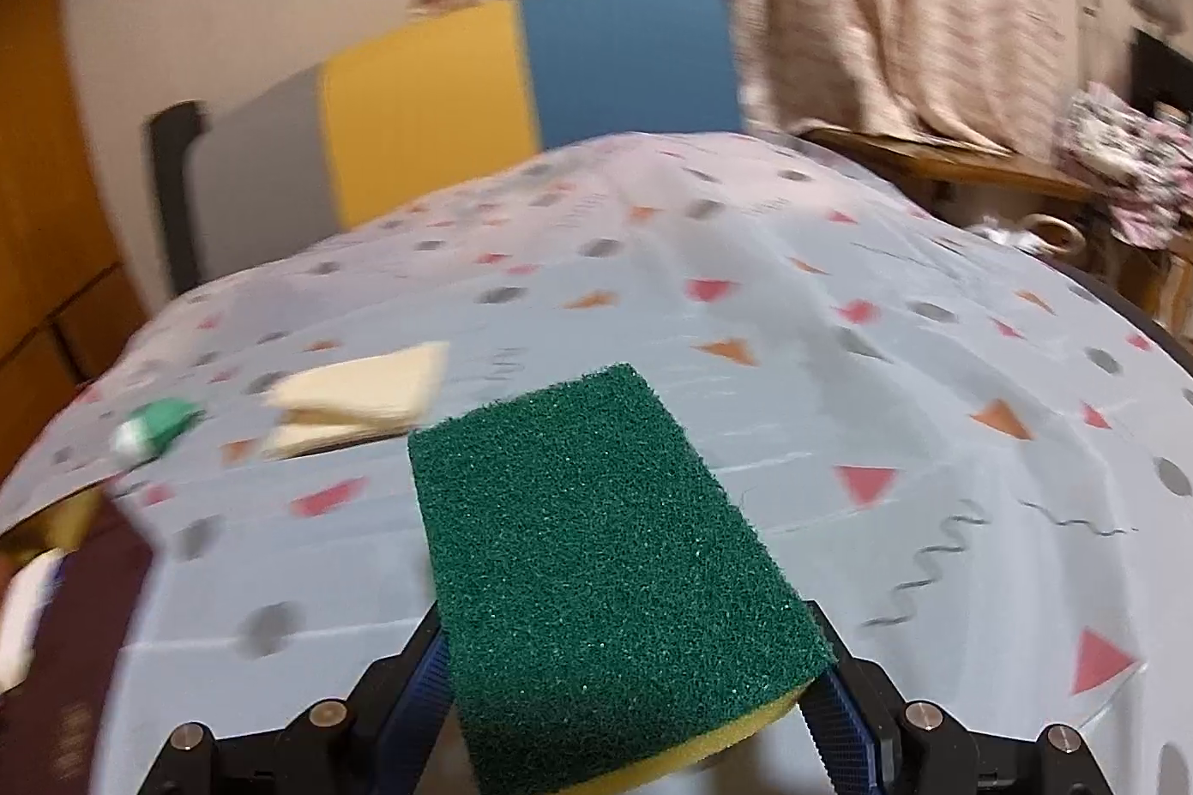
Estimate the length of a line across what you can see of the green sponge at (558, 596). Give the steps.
Physical size ≈ 6.5 cm
Edges: (448, 639), (746, 523)
Size in pixels = √((746 - 448)² + (639 - 523)²) = 320 px
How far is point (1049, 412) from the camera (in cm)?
21.1
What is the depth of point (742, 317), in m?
0.303
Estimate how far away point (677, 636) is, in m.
0.092
